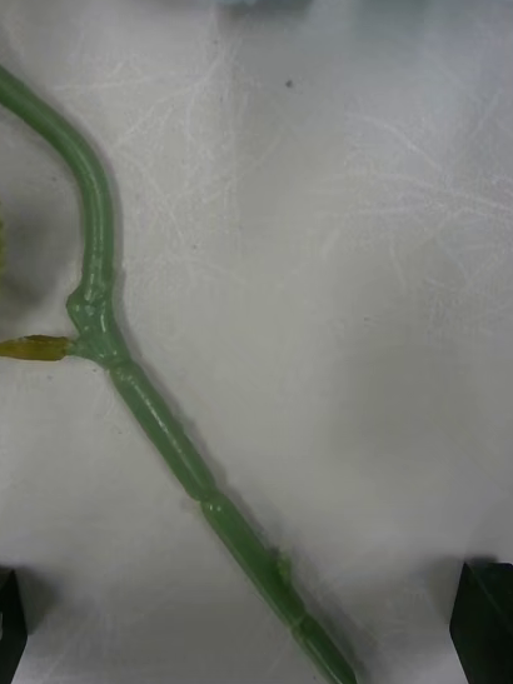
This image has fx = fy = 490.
[request] The surface at [126, 489] and the surface at [299, 319]: distance? Tell me briefly.
[reply] approx 1.8 in
[request] What's the distance to the surface at [172, 435] from the camera position? Tell me briefly.
[reply] I'd estimate 3.5 in.
[request] From the camera, how far is the surface at [396, 80]? Tell me briefly.
[reply] Around 3.0 in.
[request] Please tell me the depth of the surface at [299, 319] as seen from the camera. Tell me briefly.
[reply] 3.4 in, roughly.
[request] Tell me the distance between the camera and the surface at [126, 489]. Tell me briefly.
[reply] About 3.7 in.
[request] distance camera the surface at [421, 380]
Tell me briefly.
[reply] 3.6 in from the camera.
[request] Report the point-to-point distance between the surface at [421, 380] and the surface at [90, 373]. Tell me briefly.
[reply] Best guess: 2.4 in.
